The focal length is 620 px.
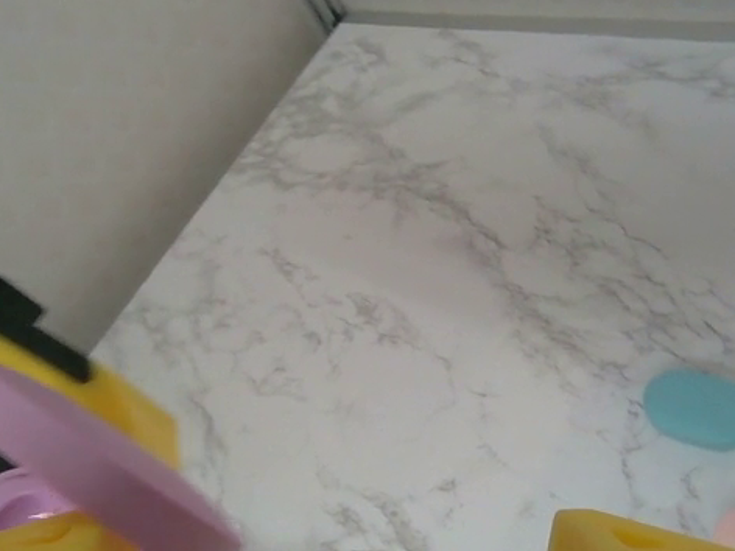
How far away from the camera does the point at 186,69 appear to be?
759 mm

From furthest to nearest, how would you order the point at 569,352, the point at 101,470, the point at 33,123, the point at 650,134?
the point at 33,123 → the point at 650,134 → the point at 569,352 → the point at 101,470

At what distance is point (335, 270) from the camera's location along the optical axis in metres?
0.592

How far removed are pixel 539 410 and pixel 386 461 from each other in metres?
0.120

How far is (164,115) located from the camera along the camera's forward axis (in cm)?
75.5

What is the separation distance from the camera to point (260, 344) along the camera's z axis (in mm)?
586

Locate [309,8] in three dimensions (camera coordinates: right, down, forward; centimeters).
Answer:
(-8.2, -37.1, 86.4)

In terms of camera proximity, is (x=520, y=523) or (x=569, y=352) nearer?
(x=520, y=523)

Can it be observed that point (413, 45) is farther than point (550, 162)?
Yes

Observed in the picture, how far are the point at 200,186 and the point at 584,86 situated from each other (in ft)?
1.626

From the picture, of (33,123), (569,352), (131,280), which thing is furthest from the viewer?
(131,280)

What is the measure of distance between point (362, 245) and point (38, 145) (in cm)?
37.5

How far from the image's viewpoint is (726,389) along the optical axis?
363mm

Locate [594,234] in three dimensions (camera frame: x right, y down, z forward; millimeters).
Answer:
(175, -32, 486)

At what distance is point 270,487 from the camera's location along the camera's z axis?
0.497m

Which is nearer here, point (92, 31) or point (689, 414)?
point (689, 414)

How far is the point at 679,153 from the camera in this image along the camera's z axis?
48.9cm

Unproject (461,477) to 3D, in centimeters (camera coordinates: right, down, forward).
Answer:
(6.6, 14.3, 43.1)

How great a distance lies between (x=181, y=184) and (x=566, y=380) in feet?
1.856

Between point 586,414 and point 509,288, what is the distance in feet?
0.391

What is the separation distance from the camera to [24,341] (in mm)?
131

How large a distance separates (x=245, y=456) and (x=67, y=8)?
1.634ft

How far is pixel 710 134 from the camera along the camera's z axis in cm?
48.6
